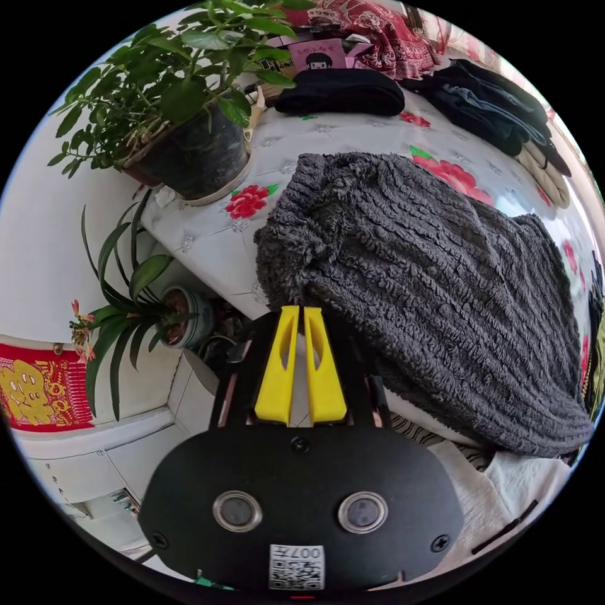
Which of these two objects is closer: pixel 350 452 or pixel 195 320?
pixel 350 452

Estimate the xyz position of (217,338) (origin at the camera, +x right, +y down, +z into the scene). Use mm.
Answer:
(-386, 132, 712)

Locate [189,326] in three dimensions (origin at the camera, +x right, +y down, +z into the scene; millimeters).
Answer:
(-395, 60, 525)

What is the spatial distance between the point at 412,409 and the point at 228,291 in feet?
0.88

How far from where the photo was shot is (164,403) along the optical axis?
1156 millimetres

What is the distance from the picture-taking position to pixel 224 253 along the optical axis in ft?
0.72

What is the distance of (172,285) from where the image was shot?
1.902 ft

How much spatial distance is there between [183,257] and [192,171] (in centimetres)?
13.8

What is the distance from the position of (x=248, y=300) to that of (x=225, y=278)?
4.9 cm

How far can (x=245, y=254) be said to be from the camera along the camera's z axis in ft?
0.69

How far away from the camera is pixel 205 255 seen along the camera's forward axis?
229 millimetres

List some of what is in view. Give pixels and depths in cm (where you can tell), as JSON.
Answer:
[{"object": "potted plant", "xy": [189, 120]}, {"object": "folded black garment", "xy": [343, 97]}, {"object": "bed", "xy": [208, 227], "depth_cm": 23.4}, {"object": "dark gray pajama pants", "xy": [428, 277]}]

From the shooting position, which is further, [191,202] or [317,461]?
[191,202]

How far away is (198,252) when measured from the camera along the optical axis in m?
0.23

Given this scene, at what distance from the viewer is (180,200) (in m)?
0.27

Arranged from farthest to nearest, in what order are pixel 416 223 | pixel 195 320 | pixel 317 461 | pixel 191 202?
pixel 195 320, pixel 191 202, pixel 416 223, pixel 317 461

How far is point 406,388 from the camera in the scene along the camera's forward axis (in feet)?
0.45

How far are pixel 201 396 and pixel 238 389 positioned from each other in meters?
1.39
